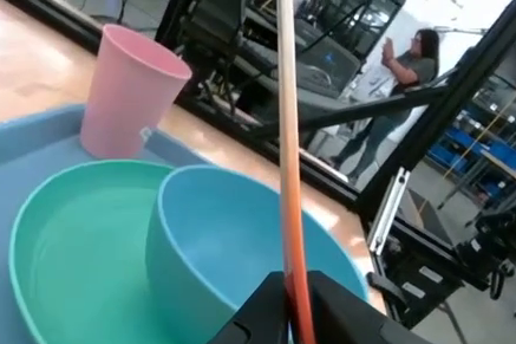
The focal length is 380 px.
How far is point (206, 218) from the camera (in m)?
0.289
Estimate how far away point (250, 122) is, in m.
0.642
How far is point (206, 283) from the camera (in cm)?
18.7
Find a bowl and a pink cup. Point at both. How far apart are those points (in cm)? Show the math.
Bowl: at (215, 235), depth ≈ 29.9 cm
Pink cup: at (142, 75), depth ≈ 31.9 cm
Difference across the image ≈ 14.8 cm
Depth difference = 31.9 - 29.9 = 2.0 cm
Straight-line distance = √(difference across the image² + depth difference²) = √(14.8² + 2.0²) = 14.9 cm
